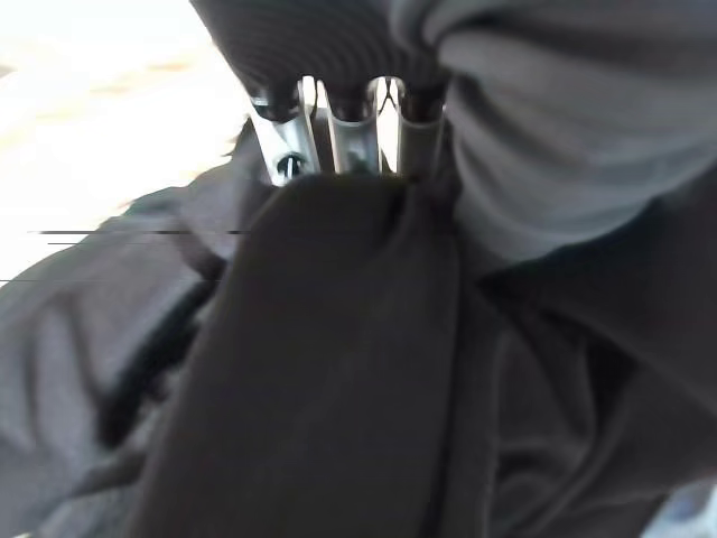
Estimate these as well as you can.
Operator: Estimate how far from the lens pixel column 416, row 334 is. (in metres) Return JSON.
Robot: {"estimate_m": 0.069}
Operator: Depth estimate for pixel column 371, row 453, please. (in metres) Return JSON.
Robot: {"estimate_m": 0.060}
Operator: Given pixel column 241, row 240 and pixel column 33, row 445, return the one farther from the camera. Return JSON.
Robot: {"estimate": "pixel column 33, row 445"}
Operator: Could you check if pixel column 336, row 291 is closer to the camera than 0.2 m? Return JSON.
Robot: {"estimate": true}
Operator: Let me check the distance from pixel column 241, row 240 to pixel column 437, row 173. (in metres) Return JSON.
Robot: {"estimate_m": 0.054}
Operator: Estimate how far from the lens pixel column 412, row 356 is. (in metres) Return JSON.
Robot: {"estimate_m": 0.068}
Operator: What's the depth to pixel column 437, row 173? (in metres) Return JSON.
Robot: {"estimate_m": 0.095}
